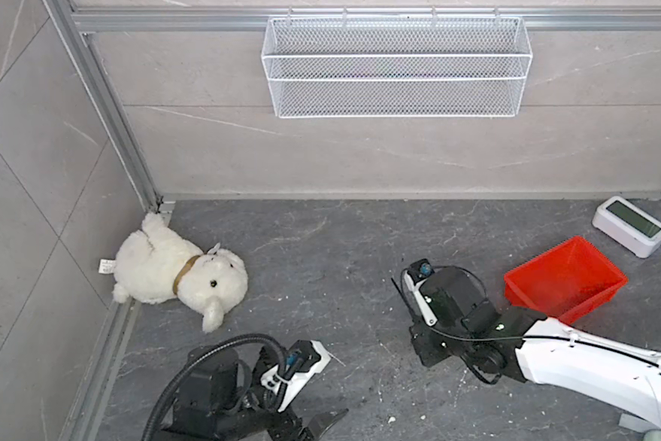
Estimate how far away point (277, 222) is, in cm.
119.3
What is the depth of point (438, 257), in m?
1.129
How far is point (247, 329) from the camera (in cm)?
102.1
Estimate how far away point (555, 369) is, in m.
0.592
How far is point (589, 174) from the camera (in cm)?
124.1
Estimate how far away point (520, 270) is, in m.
1.031
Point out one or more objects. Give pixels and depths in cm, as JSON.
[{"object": "white plush lamb toy", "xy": [152, 265], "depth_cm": 100.1}]
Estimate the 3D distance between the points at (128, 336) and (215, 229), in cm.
28.2
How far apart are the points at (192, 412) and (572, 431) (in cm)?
60.8
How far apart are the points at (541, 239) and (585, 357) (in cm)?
62.6
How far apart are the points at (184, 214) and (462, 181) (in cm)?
62.4
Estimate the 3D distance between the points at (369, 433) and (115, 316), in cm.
57.9
